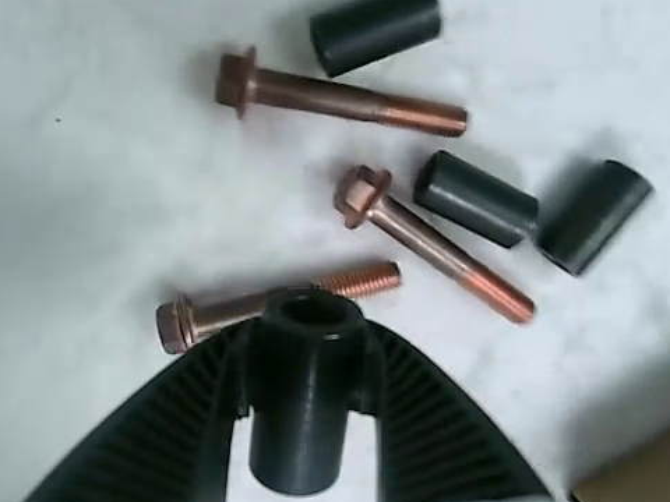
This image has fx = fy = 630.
the black sleeve at pixel <306, 396> camera range (cm)	12.2
the point at <602, 395> depth (from camera) (cm)	21.2
camera-to-point at <300, 191> distance (cm)	18.7
the point at <533, 105> depth (from camera) (cm)	18.8
range offset the point at <634, 255> behind the point at <256, 357> (cm)	7.8
distance from camera to the point at <519, 444> (cm)	21.3
